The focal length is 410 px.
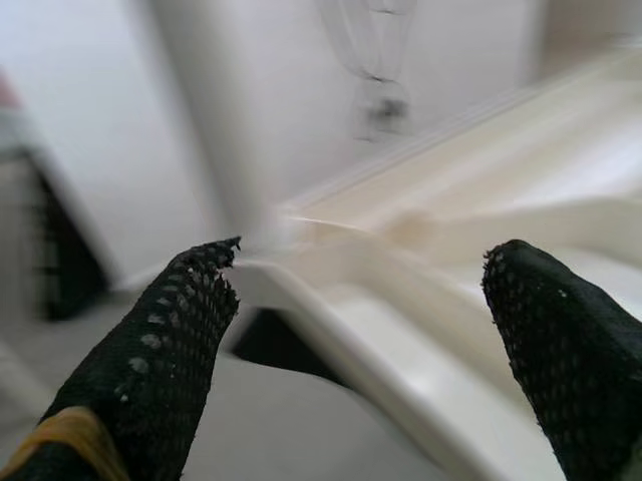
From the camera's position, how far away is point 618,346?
62 mm

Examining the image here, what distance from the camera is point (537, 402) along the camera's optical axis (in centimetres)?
7.9

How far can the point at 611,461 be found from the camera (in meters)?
0.063

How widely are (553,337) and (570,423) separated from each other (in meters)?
0.014

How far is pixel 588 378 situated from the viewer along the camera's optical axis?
2.55 inches

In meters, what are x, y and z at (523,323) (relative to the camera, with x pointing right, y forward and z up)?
(0.041, 0.081, -0.018)

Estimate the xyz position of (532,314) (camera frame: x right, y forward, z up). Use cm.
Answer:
(4.1, 7.8, -1.5)

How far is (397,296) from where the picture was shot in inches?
8.54

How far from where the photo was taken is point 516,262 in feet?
0.286

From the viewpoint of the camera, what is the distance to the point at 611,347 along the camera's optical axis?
62mm

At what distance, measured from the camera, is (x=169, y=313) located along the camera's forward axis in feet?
0.242

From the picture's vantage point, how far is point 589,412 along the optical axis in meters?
0.065

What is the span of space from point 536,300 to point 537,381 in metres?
0.016

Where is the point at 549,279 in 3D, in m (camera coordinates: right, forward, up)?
(0.043, 0.077, -0.008)
